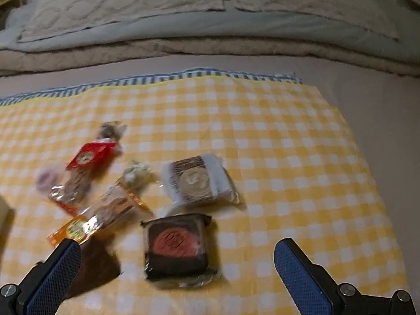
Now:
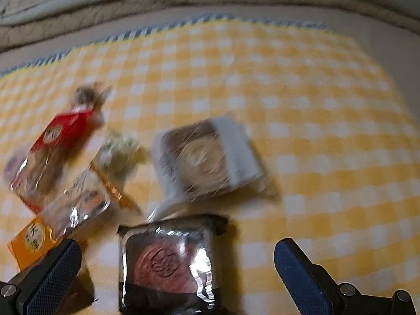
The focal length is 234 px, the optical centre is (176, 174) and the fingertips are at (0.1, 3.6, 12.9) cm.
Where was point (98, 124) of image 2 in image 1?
[117, 153]
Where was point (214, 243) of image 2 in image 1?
[203, 229]
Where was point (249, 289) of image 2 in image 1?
[225, 261]
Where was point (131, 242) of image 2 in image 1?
[151, 229]
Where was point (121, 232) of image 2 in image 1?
[143, 224]
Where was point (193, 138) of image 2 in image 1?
[189, 167]
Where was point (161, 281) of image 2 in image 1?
[172, 251]
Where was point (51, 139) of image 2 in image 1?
[85, 161]
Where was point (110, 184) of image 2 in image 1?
[133, 195]
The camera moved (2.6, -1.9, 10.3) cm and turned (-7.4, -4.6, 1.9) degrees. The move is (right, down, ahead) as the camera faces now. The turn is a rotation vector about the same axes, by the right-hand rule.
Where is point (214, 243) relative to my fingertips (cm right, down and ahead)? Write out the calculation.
In image 1: (203, 229)
Lens distortion: small
Without the rotation = (203, 229) rotated by (7.4, 4.6, -1.9) degrees = (223, 197)
Shift in y = 197 - 243 = -46 px
Pixels from centre = 197 - 174 = 23 px
Depth = (focal length * move down - pixels from centre * move ahead) / shift = (234 * (-1.9) - 23 * 10.3) / (-46) = (-444.6 - 236.9) / (-46) = -681.5 / (-46) = 14.8 cm
Right of the camera ≈ 2.5 cm
Down from the camera ≈ 4.6 cm
From the fingertips = (right, down, depth) - fingertips = (2.5, 4.6, 14.8) - (0.1, 3.6, 12.9) = (2.4, 1.0, 1.9) cm
Would the fingertips close on that exact spot? no
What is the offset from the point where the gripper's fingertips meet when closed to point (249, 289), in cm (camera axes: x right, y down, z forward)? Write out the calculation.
In image 1: (225, 261)
Lens distortion: too large to triangulate
Depth ≈ 14.6 cm
Right of the camera ≈ 5.2 cm
Down from the camera ≈ 8.2 cm
From the fingertips = (right, down, depth) - fingertips = (5.2, 8.2, 14.6) - (0.1, 3.6, 12.9) = (5.1, 4.6, 1.7) cm
Would the fingertips close on that exact spot? no
